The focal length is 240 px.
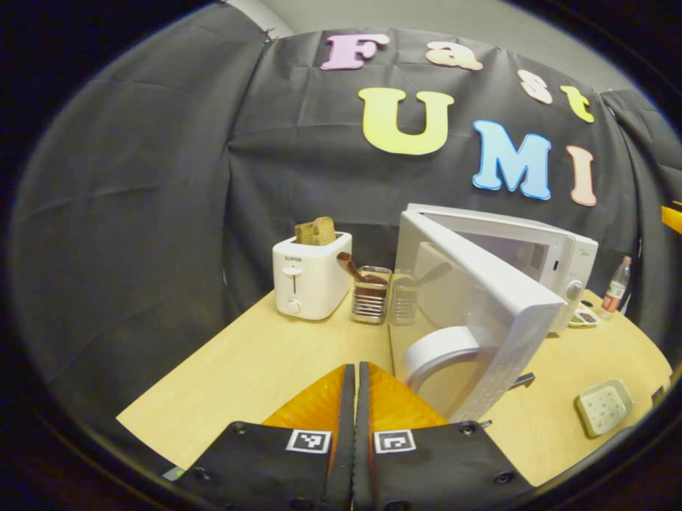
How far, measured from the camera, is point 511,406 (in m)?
0.21

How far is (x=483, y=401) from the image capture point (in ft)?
0.34

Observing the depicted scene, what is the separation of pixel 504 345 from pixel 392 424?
67 millimetres

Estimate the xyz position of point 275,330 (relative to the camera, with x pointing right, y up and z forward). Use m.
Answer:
(-0.136, -0.171, 0.446)

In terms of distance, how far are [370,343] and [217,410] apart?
311mm

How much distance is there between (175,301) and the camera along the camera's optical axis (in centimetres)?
60.5

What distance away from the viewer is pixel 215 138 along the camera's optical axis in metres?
0.68

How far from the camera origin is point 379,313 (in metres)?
0.49

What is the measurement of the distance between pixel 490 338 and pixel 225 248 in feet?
3.05

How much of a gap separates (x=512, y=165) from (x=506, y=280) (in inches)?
35.16

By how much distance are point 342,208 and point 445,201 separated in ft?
1.21

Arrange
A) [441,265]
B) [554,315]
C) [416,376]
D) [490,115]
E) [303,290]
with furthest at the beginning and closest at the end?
[490,115] > [303,290] > [441,265] > [416,376] > [554,315]

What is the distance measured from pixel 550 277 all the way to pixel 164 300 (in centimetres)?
102.2

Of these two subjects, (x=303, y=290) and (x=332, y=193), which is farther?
(x=332, y=193)

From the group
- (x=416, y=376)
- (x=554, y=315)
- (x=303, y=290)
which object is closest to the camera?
(x=554, y=315)

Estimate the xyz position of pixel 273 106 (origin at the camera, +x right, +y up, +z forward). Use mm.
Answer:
(-278, 661, 727)

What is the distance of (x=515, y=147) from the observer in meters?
0.65

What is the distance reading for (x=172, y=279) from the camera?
1.970 ft

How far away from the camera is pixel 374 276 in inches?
20.23

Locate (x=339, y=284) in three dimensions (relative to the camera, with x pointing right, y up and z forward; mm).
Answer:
(-4, -77, 548)

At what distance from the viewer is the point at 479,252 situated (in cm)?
15.4

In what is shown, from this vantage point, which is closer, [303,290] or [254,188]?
[303,290]

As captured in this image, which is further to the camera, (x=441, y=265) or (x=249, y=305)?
(x=249, y=305)
